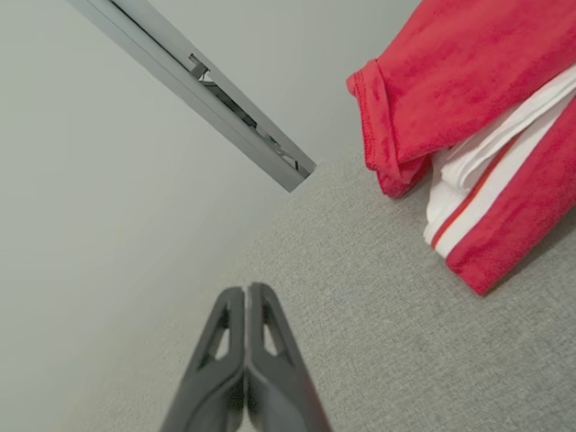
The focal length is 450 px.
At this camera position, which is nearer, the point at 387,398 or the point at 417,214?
the point at 387,398

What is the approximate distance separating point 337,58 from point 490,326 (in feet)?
1.754

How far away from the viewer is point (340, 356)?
0.265 meters

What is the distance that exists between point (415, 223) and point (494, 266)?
0.262 ft

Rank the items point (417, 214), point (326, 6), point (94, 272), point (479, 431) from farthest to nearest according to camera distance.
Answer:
1. point (94, 272)
2. point (326, 6)
3. point (417, 214)
4. point (479, 431)

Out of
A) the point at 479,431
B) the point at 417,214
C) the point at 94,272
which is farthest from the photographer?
the point at 94,272

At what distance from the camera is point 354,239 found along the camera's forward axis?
1.082 ft

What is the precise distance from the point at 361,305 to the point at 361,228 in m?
0.070

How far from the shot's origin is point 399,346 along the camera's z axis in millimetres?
241

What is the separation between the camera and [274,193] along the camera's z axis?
762mm

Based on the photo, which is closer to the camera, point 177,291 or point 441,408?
point 441,408

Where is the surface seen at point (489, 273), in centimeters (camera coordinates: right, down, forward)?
(9.2, 2.7, 21.9)

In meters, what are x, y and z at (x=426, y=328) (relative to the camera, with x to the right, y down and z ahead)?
(0.069, 0.057, 0.236)

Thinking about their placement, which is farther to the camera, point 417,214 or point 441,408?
point 417,214

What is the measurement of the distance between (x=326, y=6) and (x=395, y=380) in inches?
21.44

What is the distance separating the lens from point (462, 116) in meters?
0.232

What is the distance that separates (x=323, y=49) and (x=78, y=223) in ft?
1.596

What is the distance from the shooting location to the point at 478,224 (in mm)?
221

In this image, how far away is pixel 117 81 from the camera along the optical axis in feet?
2.100

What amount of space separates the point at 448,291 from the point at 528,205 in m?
0.059

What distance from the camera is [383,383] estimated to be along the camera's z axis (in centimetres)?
23.3

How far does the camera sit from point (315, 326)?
29.8cm

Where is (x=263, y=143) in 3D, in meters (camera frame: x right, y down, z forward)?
(-0.040, -0.115, 0.729)
